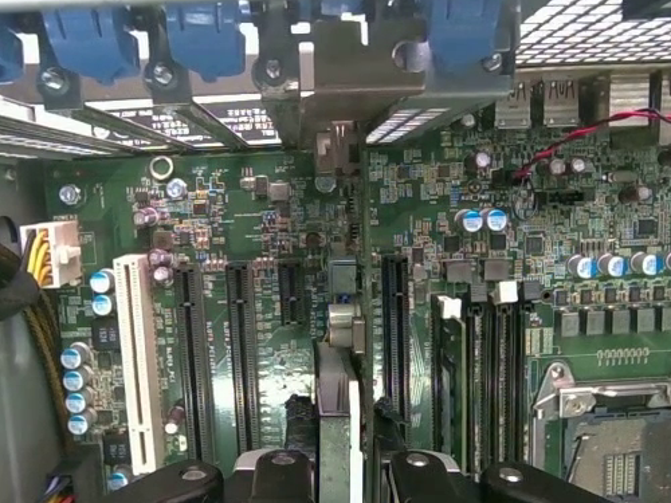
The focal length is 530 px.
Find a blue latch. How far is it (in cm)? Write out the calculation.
Location: (90, 39)
Edges: (52, 51), (136, 39)
Apparent size = sqrt((136 - 52)^2 + (51 - 39)^2) = 85 px
Physical size: about 1.3 cm
Distance = focal length * physical size / apparent size = 530 * 1.3 / 85 = 8.1 cm
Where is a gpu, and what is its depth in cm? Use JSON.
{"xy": [337, 396], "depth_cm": 13.4}
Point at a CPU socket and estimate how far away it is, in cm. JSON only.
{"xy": [619, 441], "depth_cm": 22.1}
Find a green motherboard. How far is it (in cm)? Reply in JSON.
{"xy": [278, 213], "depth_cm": 20.9}
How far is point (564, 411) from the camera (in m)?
0.217
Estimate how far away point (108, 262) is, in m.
0.209
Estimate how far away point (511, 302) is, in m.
0.210
